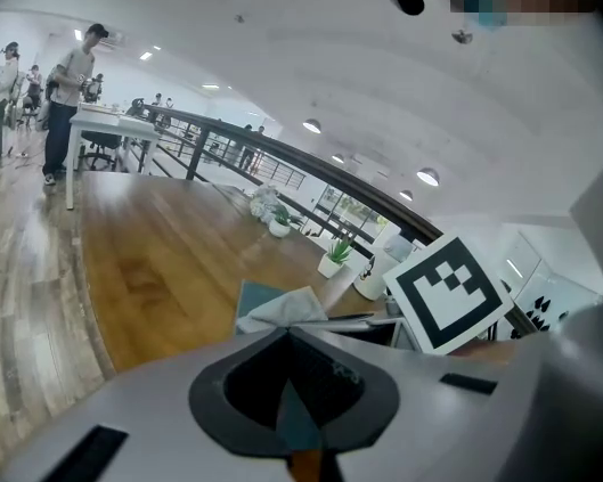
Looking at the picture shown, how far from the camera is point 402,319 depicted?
0.316 feet

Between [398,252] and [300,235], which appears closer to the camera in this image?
[398,252]

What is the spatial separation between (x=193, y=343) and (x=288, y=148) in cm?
78.3

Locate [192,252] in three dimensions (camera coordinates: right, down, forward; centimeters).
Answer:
(-17.9, 1.8, 25.0)

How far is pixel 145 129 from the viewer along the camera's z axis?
36.77 inches

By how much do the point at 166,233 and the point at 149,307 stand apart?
16.1 centimetres

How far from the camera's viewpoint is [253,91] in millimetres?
3364

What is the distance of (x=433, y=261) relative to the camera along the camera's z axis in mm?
98

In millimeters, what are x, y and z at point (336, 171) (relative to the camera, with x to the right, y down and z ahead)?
(141, -273, 652)

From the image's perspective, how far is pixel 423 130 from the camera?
292.0 centimetres

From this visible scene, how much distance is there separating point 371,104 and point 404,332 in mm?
4537

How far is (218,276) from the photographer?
0.239 m

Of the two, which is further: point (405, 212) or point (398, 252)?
point (405, 212)

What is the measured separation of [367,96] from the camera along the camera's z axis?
2943 millimetres

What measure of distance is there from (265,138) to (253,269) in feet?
2.388

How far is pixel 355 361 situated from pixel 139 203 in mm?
440

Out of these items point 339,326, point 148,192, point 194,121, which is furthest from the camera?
point 194,121

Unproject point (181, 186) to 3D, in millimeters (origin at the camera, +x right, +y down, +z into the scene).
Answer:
(-368, -174, 451)

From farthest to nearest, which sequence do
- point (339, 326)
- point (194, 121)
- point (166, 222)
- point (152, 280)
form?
point (194, 121)
point (166, 222)
point (152, 280)
point (339, 326)

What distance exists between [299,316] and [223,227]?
28.8 cm

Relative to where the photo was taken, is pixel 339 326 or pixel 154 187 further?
pixel 154 187

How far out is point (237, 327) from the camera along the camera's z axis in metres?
0.174

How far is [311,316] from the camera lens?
0.583 feet
